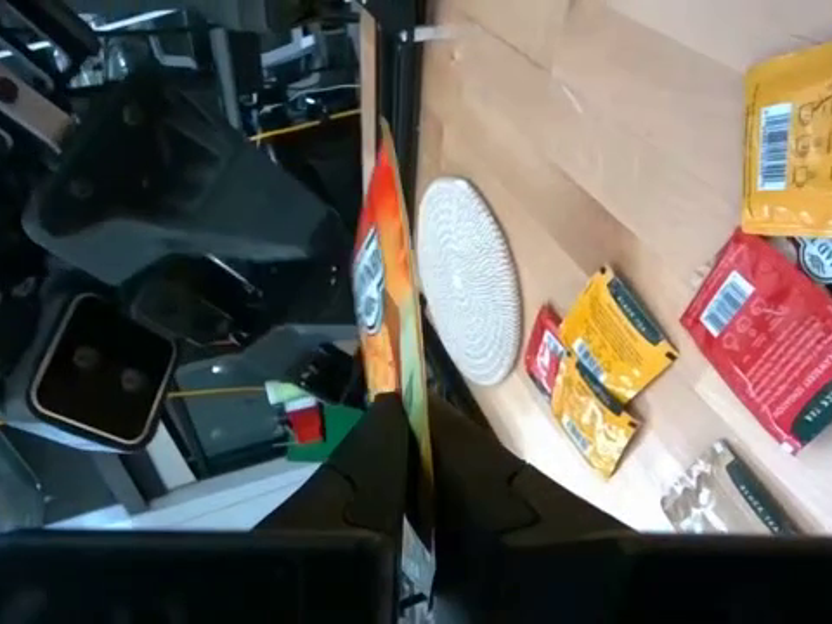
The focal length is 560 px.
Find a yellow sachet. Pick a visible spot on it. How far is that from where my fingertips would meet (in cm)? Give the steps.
Where the fingertips would meet: pixel (410, 416), depth ≈ 11.0 cm
Yellow sachet: pixel (825, 175), depth ≈ 18.9 cm
Ahead = object depth - fingertip depth = 18.9 - 11.0 = 7.9 cm
Right of the fingertips ≈ 14.9 cm
Down from the fingertips ≈ -6.7 cm
Distance = sqrt(ahead^2 + right^2 + down^2) = sqrt(7.9^2 + 14.9^2 + (-6.7)^2) = 18.1 cm
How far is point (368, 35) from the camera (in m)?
0.581
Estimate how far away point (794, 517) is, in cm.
24.5
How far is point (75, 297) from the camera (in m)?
0.188
